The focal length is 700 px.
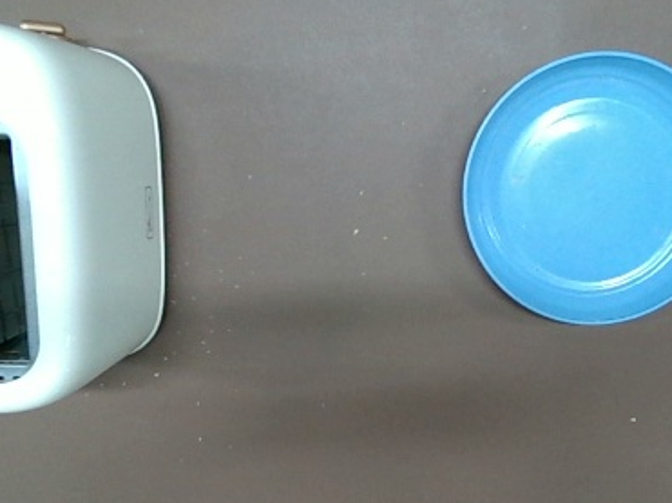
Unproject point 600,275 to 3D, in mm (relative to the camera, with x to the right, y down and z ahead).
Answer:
(204, 19, 529)

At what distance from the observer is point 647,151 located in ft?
1.685

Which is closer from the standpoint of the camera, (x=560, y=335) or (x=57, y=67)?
(x=57, y=67)

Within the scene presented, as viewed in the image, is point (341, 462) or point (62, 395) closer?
point (62, 395)

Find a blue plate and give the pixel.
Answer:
[600, 187]

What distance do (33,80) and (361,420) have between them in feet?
1.125

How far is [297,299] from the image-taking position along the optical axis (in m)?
0.557

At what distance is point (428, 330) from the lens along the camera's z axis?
1.812 ft

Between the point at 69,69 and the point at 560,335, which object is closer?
the point at 69,69

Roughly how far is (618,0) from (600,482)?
377 millimetres

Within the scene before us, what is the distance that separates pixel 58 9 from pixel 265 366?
0.312m

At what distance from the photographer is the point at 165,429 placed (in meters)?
0.580

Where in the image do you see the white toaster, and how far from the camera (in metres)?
[78, 241], 0.406 metres

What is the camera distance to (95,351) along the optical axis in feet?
1.426

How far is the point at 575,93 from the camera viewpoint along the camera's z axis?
510 millimetres

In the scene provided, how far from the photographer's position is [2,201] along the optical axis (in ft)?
1.406

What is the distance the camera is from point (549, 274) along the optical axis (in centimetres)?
53.2

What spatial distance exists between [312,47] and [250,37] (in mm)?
46

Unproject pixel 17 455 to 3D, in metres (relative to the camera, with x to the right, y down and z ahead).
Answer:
(-0.266, 0.171, 0.592)
